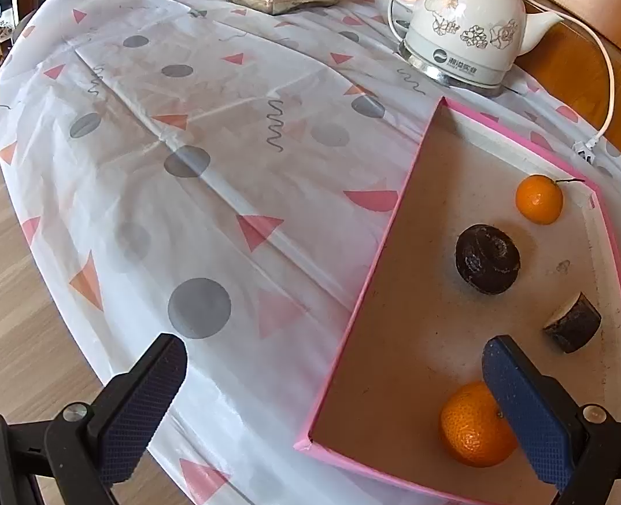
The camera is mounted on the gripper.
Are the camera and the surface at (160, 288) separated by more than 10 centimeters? yes
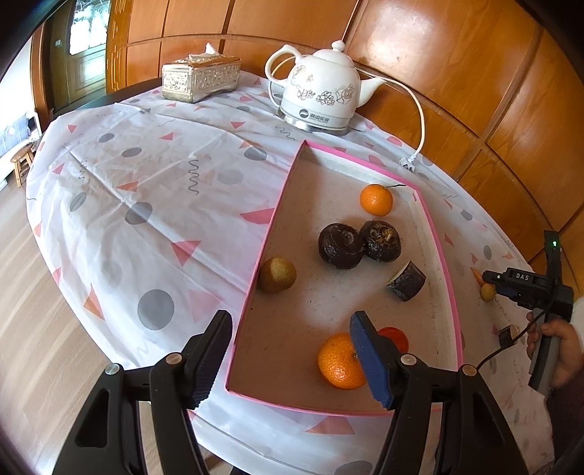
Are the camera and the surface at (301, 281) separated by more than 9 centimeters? yes
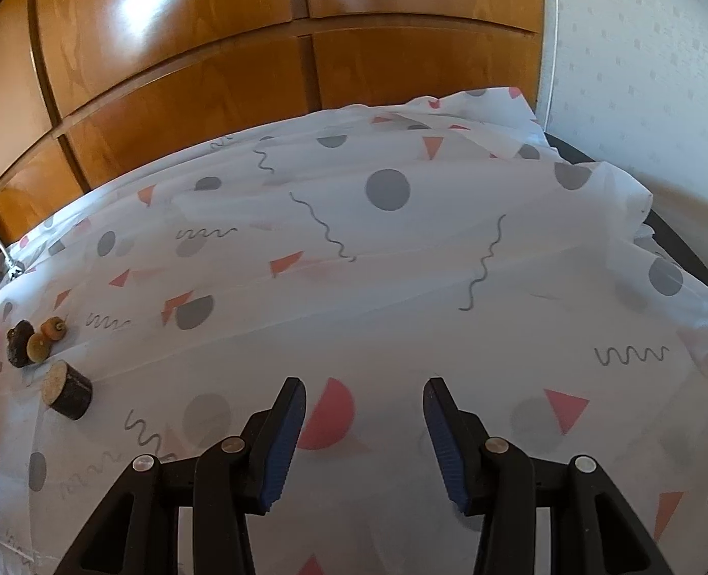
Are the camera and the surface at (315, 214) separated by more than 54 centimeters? no
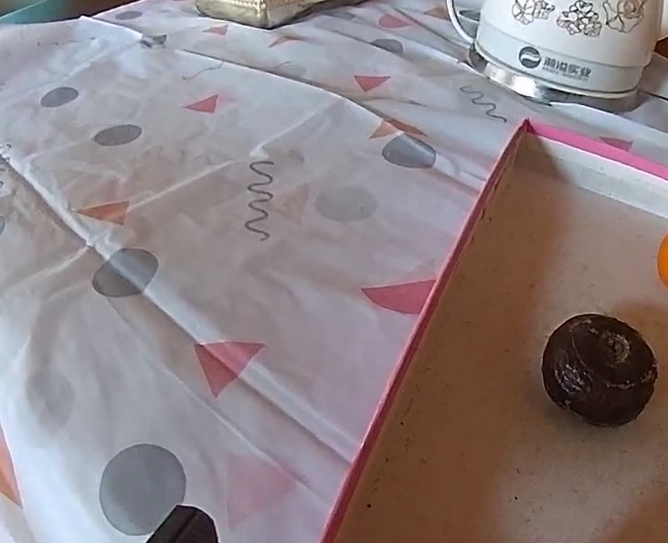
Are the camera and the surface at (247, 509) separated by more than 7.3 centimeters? yes
